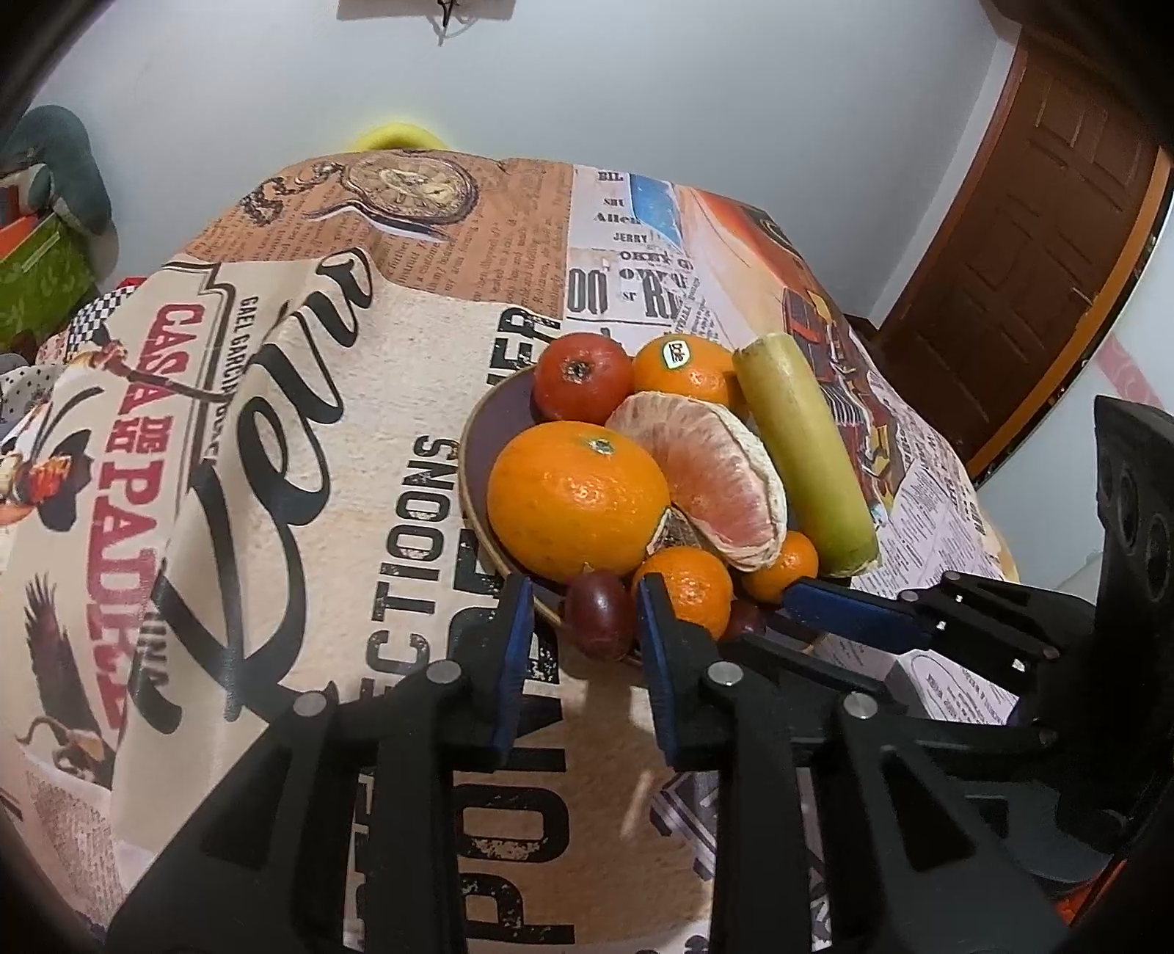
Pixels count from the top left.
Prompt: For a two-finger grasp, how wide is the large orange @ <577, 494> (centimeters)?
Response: 5.5 centimeters.

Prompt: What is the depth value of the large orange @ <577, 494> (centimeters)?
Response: 13.6 centimeters.

